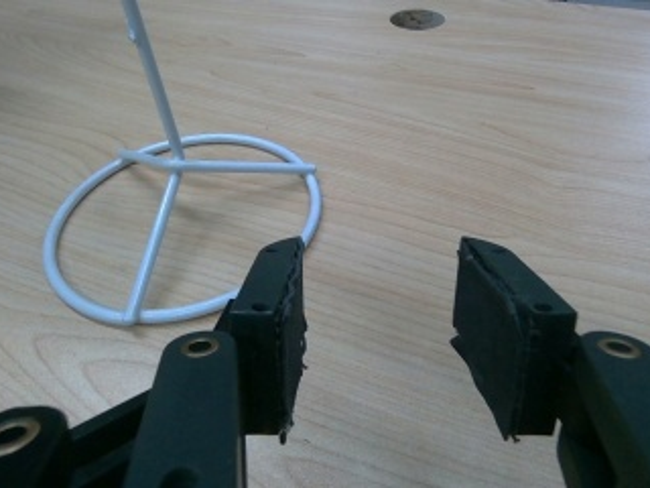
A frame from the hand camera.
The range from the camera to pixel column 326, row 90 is 31.2 centimetres.
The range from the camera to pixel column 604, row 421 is 5.7 centimetres.
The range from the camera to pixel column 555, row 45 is 34.1 centimetres.
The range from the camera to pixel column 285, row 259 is 9.2 centimetres.
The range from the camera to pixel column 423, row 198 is 22.6 centimetres.
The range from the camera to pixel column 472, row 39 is 35.7 centimetres.
